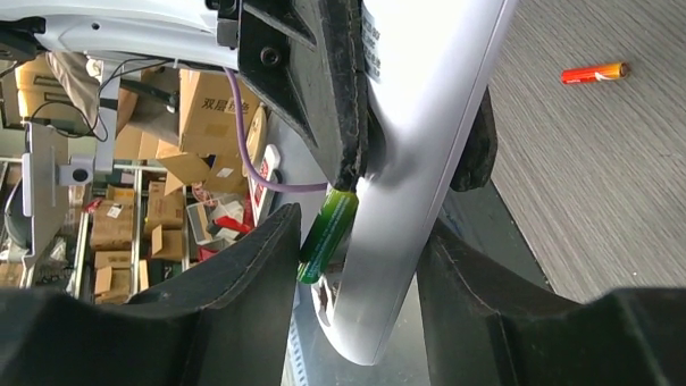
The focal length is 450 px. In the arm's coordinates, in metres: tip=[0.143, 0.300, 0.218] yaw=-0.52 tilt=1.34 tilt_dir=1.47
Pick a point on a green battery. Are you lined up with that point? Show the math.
Green battery: at (334, 220)
Spot straight below the gripper: (674, 231)
Error right in the image ≈ 0.014 m, ignoring height (the point only appears left of the landing spot because of the viewpoint)
Error up in the image ≈ -0.005 m, ignoring height (the point only appears above the landing spot because of the viewpoint)
Image right, in the arm's axes = (cos(yaw), sin(yaw)) = (cos(-0.52), sin(-0.52)) = (0.868, -0.497)
Image up, in the arm's axes = (-sin(yaw), cos(yaw)) = (0.497, 0.868)
Move = error right × image right + error up × image up = 0.014 × (0.868, -0.497) + (-0.005) × (0.497, 0.868) = (0.010, -0.011) m
New position = tip + move = (0.143, 0.300) + (0.010, -0.011) = (0.153, 0.289) m
Distance to move = √(0.010² + (-0.011)²) = 0.015 m
Lined up (within 0.02 m)? 0.015 < 0.02, so yes
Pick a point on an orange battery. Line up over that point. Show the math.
Orange battery: at (602, 73)
Spot straight below the gripper: (674, 231)
Error right in the image ≈ -0.023 m
Error up in the image ≈ 0.101 m
Image right, in the arm's axes = (cos(yaw), sin(yaw)) = (cos(-0.52), sin(-0.52)) = (0.868, -0.497)
Image up, in the arm's axes = (-sin(yaw), cos(yaw)) = (0.497, 0.868)
Move = error right × image right + error up × image up = -0.023 × (0.868, -0.497) + 0.101 × (0.497, 0.868) = (0.030, 0.099) m
New position = tip + move = (0.143, 0.300) + (0.030, 0.099) = (0.173, 0.399) m
Distance to move = √(0.030² + 0.099²) = 0.103 m
Lined up before the move (within 0.02 m)? 0.103 ≥ 0.02, so no
